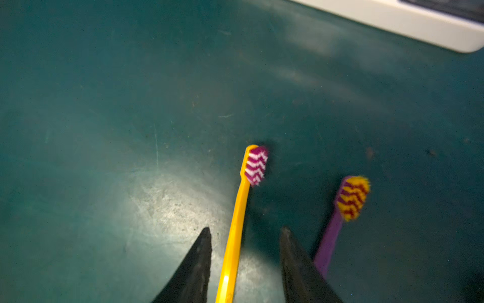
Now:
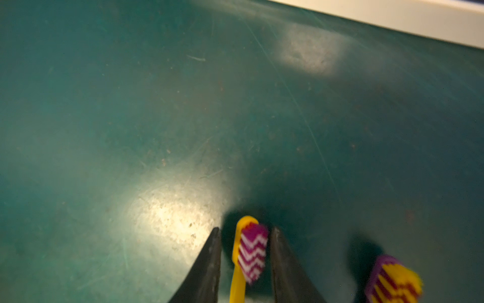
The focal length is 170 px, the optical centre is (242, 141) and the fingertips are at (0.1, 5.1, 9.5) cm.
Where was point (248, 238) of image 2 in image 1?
[254, 153]
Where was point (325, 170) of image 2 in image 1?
[311, 118]
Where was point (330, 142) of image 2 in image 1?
[317, 98]
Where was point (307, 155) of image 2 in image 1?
[299, 106]
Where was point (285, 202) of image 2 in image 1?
[281, 137]
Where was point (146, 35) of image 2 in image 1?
[188, 13]
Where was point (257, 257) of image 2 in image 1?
[259, 167]
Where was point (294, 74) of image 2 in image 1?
[295, 49]
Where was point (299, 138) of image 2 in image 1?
[295, 93]
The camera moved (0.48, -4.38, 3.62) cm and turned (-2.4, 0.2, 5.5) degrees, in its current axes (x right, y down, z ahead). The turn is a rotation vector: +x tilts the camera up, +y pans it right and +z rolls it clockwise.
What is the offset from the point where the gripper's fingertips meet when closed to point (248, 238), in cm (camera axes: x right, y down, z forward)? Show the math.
Match in image 1: (254, 153)
Lens distortion: small
With the camera's turn undone = (254, 153) rotated by (2.4, -0.2, -5.5) degrees = (254, 145)
Shift in y = 145 - 238 = -93 px
Pixels from centre = 145 - 141 = 4 px
Depth = (focal length * move down - pixels from centre * move ahead) / shift = (170 * (-4.38) - 4 * 3.62) / (-93) = (-744.6 - 14.48) / (-93) = -759.08 / (-93) = 8.2 cm
Right of the camera: about 0.3 cm
Down from the camera: about 4.4 cm
From the fingertips = (right, down, depth) - fingertips = (0.3, 4.4, 8.2) - (0.1, 5.1, 9.5) = (0.2, -0.7, -1.3) cm
Is that point where the fingertips would close? maybe
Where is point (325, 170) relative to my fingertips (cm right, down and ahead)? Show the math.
Match in image 1: (311, 118)
Lens distortion: small
With the camera's turn undone = (311, 118) rotated by (2.4, -0.2, -5.5) degrees = (308, 104)
Shift in y = 104 - 170 = -66 px
Pixels from centre = 104 - 141 = -37 px
Depth = (focal length * move down - pixels from centre * move ahead) / shift = (170 * (-4.38) - (-37) * 3.62) / (-66) = (-744.6 - (-133.94)) / (-66) = -610.66 / (-66) = 9.3 cm
Right of the camera = (x - centre x) * depth / focal length = (325 - 242) * 9.3 / 170 = 4.5 cm
Down from the camera = (y - centre y) * depth / focal length = (170 - 141) * 9.3 / 170 = 1.6 cm
From the fingertips = (right, down, depth) - fingertips = (4.5, 1.6, 9.3) - (0.1, 5.1, 9.5) = (4.4, -3.5, -0.2) cm
Is that point where the fingertips would close? no
